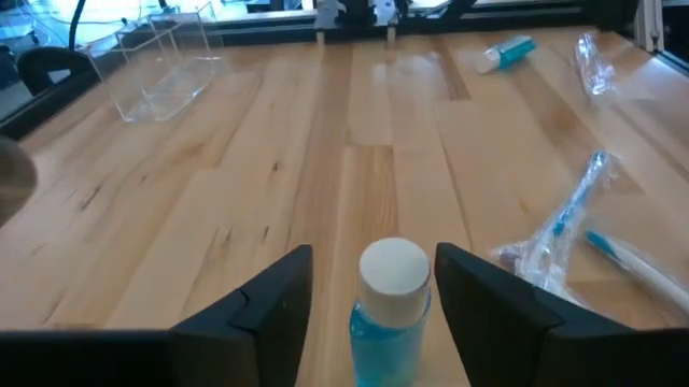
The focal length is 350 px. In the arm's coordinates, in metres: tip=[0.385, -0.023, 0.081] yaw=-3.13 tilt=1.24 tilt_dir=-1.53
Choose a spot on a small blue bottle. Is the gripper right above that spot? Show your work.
Small blue bottle: at (393, 302)
Going straight down, the gripper lands at: (379, 259)
Gap right in the picture ≈ 0.004 m
Gap up in the picture ≈ -0.013 m
Picture right, in the arm's axes = (cos(yaw), sin(yaw)) = (cos(-3.13), sin(-3.13)) = (-1.000, -0.012)
Picture up, in the arm's axes = (-sin(yaw), cos(yaw)) = (0.012, -1.000)
Move = gap right × picture right + gap up × picture up = 0.004 × (-1.000, -0.012) + (-0.013) × (0.012, -1.000) = (-0.004, 0.013) m
Goal = tip + move = (0.385, -0.023) + (-0.004, 0.013) = (0.381, -0.010) m
Distance to move = √((-0.004)² + 0.013²) = 0.014 m
Lined up (within 0.02 m)? 0.014 < 0.02, so yes
